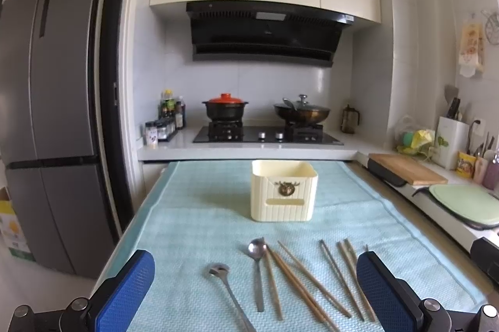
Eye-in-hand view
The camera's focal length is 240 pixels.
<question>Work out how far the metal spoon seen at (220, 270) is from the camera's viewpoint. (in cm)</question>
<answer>43.8 cm</answer>
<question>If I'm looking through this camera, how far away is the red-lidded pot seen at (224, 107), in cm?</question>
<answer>120.1 cm</answer>
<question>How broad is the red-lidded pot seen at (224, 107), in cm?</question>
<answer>20.0 cm</answer>
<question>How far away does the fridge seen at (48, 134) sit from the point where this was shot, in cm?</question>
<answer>85.3 cm</answer>
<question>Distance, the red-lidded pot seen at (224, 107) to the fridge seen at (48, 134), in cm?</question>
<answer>94.1 cm</answer>
